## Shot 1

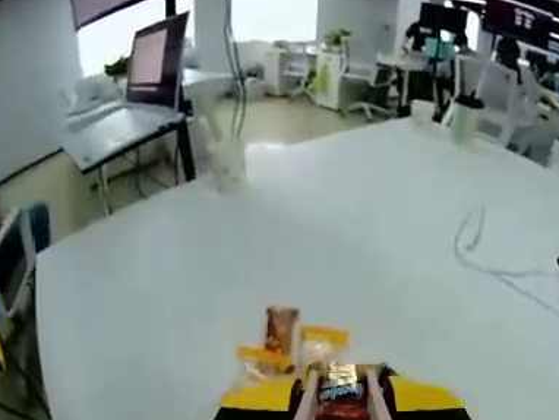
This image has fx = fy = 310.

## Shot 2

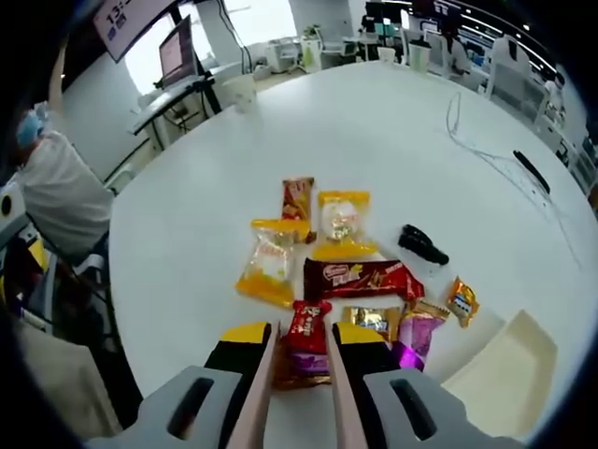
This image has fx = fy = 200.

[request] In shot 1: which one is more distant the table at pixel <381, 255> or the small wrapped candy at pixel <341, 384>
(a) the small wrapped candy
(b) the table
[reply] b
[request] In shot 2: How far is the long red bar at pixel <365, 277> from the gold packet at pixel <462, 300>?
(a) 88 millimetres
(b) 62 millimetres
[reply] a
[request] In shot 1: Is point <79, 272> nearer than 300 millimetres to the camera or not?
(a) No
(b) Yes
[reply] a
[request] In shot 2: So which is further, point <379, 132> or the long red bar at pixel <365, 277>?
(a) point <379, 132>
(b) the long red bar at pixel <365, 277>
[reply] a
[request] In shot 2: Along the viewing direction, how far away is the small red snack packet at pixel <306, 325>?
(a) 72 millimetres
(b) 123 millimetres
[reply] b
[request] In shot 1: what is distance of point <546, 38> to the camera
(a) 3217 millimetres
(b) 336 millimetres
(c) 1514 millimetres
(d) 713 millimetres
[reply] c
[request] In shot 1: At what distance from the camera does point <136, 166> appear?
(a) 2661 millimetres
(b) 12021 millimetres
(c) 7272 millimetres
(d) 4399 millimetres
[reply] a
